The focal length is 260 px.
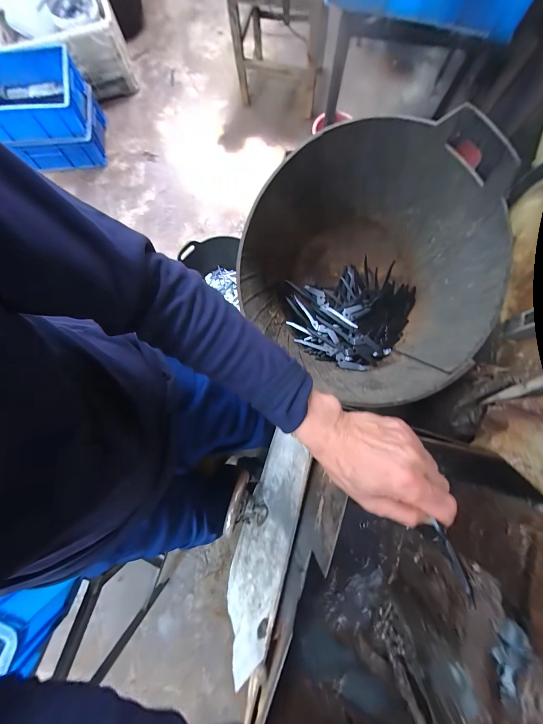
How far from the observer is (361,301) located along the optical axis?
572 millimetres

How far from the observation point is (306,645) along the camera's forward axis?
1.322ft

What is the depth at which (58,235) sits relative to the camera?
163 millimetres

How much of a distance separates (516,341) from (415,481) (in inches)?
14.71

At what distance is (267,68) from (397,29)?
0.840m

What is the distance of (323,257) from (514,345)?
1.273 ft

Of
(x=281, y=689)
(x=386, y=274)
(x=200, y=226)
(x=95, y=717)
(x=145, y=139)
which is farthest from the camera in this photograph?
(x=145, y=139)

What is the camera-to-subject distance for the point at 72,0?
130.2cm

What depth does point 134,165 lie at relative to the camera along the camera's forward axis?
1530 mm

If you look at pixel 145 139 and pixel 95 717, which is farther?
pixel 145 139

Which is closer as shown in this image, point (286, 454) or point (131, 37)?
point (286, 454)

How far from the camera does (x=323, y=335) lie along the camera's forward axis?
55.7 cm

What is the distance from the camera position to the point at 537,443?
276mm

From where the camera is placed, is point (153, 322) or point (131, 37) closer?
point (153, 322)

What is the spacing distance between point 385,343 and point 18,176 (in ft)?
1.832

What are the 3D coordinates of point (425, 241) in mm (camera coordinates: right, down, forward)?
(302, -236, 516)

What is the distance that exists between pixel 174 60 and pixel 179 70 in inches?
1.77

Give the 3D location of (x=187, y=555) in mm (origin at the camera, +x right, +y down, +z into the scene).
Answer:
(-348, 801, 1089)

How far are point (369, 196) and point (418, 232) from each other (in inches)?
4.73

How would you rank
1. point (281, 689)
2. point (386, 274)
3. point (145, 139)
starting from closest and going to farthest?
point (281, 689) → point (386, 274) → point (145, 139)

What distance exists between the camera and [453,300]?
471 mm

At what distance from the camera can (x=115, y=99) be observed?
5.372ft

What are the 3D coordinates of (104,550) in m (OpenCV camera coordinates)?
(-0.219, 0.247, 0.345)
